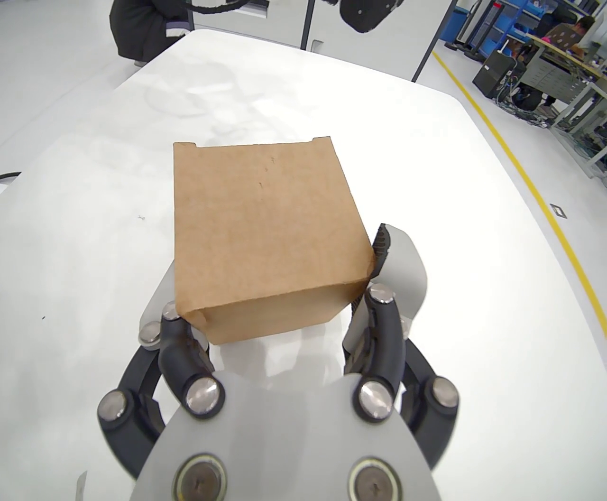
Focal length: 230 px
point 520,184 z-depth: 160.6 cm
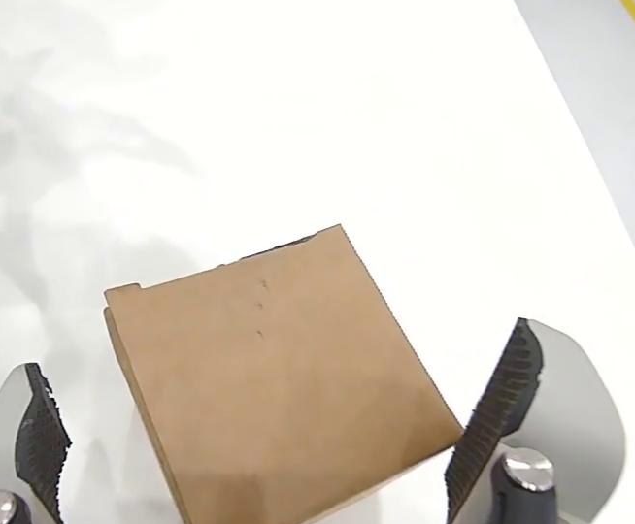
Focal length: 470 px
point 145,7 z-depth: 37.8 cm
